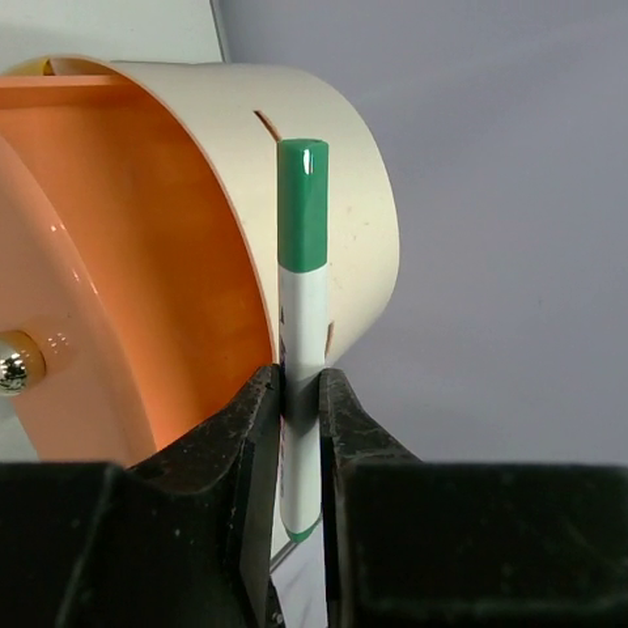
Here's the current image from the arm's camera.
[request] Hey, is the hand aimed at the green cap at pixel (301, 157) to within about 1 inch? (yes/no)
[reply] no
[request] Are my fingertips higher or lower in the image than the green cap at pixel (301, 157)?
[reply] lower
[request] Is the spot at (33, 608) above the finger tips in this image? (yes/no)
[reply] no
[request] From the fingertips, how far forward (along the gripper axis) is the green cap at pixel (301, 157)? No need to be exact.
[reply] roughly 2 centimetres
